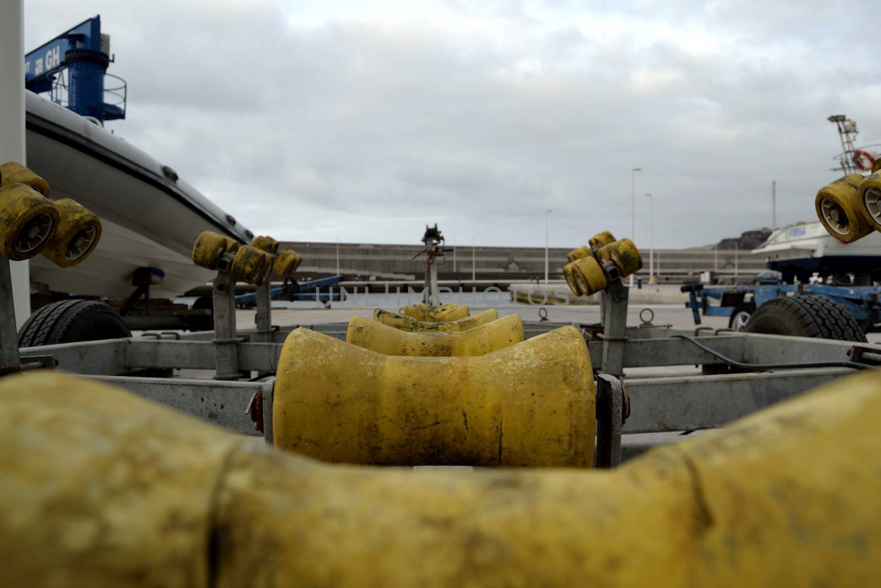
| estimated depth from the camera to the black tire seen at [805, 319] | 1.6 m |
